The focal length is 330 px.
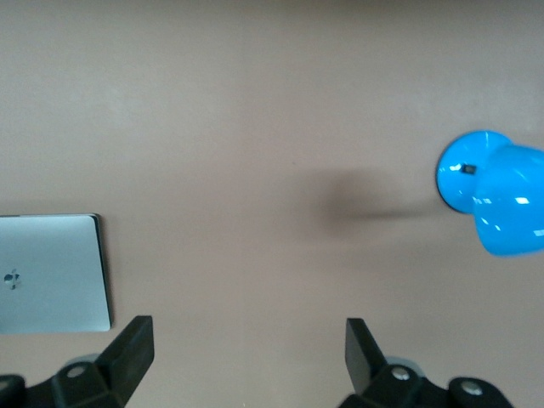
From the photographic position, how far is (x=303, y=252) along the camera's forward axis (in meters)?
0.565

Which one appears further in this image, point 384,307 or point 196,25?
point 384,307

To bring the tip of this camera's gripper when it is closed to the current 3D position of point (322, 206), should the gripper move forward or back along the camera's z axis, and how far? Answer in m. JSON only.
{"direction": "forward", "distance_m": 0.387}

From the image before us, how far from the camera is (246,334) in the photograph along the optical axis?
1.940 ft

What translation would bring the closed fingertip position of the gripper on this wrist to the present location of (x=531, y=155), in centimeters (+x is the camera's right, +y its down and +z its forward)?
(25.5, -10.7, 14.5)

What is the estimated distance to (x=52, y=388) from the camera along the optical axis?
0.099 meters

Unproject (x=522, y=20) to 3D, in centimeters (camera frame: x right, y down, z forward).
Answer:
(38.2, -28.4, 50.3)

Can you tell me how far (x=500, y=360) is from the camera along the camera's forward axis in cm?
61.3

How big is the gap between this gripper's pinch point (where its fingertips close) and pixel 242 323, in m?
0.452

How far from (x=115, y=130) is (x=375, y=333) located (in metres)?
0.567

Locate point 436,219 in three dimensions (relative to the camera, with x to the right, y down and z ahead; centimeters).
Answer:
(27.7, 2.5, 55.9)

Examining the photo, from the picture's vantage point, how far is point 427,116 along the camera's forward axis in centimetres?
52.7

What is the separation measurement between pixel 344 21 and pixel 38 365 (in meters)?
0.789

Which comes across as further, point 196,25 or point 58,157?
point 58,157

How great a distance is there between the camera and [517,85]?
20.49 inches

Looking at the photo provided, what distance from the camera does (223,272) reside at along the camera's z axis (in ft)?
1.864

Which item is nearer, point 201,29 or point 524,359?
point 201,29

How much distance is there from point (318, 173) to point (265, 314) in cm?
26.6

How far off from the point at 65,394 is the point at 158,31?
1.721ft

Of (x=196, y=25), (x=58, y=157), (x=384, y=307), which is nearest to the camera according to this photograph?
(x=196, y=25)

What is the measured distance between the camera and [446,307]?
0.590m

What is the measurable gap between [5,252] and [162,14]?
0.465m

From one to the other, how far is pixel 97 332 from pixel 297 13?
63.4cm

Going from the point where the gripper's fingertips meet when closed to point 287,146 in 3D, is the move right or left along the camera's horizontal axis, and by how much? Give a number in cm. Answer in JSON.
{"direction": "right", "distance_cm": 3.3}

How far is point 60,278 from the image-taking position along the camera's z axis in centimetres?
55.6

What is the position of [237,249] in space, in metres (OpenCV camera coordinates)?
(-0.062, 0.075, 0.561)

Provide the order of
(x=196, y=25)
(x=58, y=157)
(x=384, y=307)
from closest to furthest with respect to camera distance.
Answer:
(x=196, y=25) < (x=58, y=157) < (x=384, y=307)
